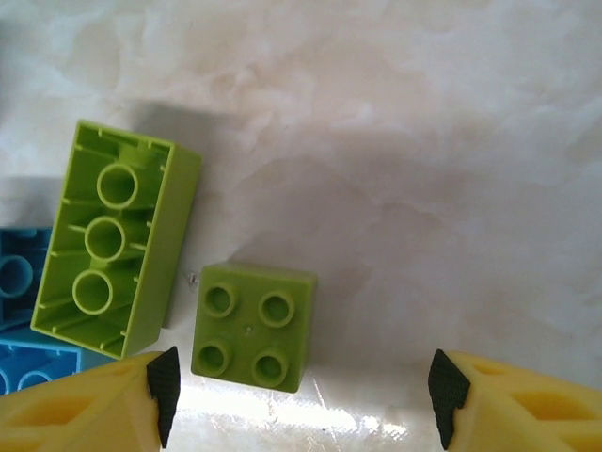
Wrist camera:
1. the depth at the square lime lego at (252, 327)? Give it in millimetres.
The square lime lego at (252, 327) sits about 102 millimetres away.
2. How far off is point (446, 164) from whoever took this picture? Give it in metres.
It's about 0.114 metres away.
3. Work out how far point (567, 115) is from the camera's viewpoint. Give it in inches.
I'd say 4.3 inches.
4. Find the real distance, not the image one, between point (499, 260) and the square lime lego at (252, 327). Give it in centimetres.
I get 7.6 centimetres.
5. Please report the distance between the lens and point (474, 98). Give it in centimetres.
Estimated at 11.2 centimetres.
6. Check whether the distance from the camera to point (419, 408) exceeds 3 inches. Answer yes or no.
Yes
